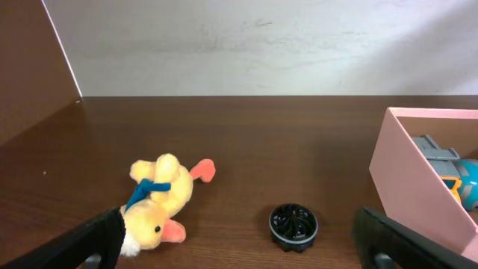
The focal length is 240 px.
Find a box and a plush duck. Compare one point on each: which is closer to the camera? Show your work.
Box: at (420, 204), depth ≈ 21.9 cm
Plush duck: at (163, 178), depth ≈ 27.1 cm
Compare the depths: 21.9 < 27.1
Closer: box
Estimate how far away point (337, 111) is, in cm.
52.8
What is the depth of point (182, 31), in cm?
56.3
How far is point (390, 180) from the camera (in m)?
0.287
